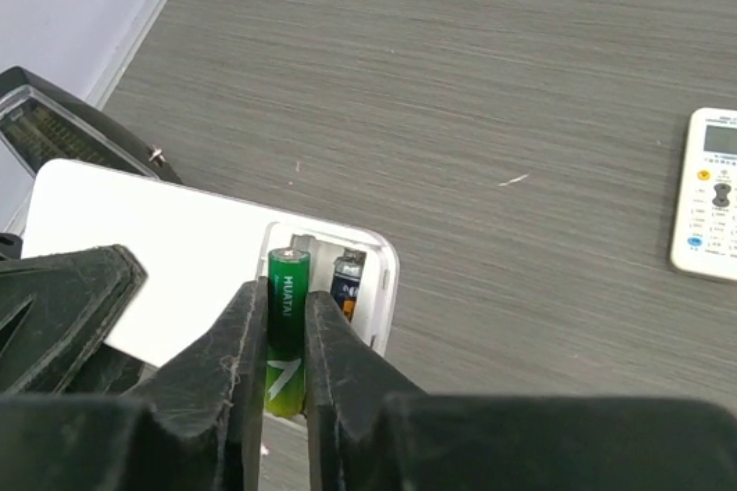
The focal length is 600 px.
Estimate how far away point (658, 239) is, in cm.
44.0
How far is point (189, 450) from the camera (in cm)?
4.5
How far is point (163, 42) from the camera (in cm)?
66.4
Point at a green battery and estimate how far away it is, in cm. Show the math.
Location: (287, 271)
Edges: (285, 416), (289, 247)
Span in the image = sqrt((289 - 285)**2 + (416 - 247)**2) = 169 px
Actual span ~ 4.0 cm
Distance from the camera = focal length * actual span / span in the image = 600 * 4.0 / 169 = 14.2 cm
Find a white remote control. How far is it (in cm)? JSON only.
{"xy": [721, 190], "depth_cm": 41.9}
